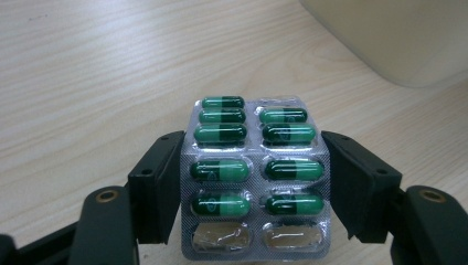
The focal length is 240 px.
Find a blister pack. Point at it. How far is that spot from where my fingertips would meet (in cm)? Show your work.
Where the fingertips would meet: pixel (254, 148), depth ≈ 11.4 cm
Blister pack: pixel (255, 207), depth ≈ 8.2 cm
Forward = object depth − fingertip depth = 8.2 − 11.4 = -3.2 cm
Right of the fingertips ≈ -0.2 cm
Down from the fingertips ≈ 1.8 cm
Straight-line distance = √(forward² + right² + down²) = √((-3.2)² + (-0.2)² + 1.8²) = 3.7 cm
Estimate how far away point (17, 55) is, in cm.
17.3
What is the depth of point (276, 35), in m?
0.196
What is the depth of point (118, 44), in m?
0.183
